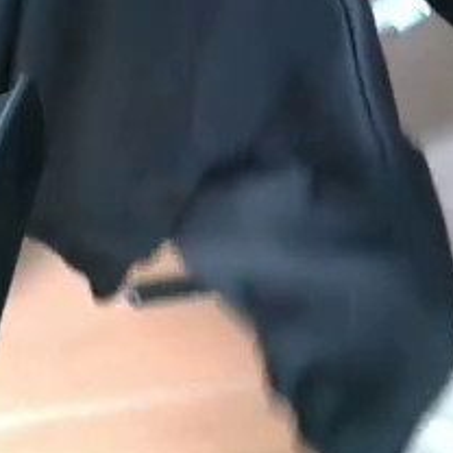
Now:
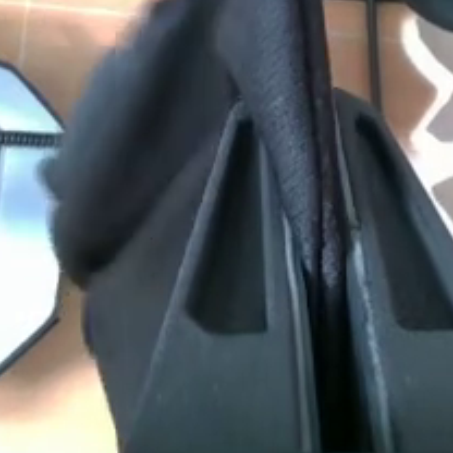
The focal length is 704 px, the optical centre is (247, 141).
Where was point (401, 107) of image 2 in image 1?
hidden
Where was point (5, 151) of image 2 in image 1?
out of view
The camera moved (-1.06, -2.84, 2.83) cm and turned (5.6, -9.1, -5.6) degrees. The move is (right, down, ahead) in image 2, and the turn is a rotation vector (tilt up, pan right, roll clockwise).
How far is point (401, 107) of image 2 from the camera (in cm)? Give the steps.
In image 1: hidden, so can't triangulate
Depth ≈ 132.4 cm
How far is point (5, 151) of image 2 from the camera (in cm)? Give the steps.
In image 1: out of view, so can't triangulate
Depth ≈ 96.4 cm
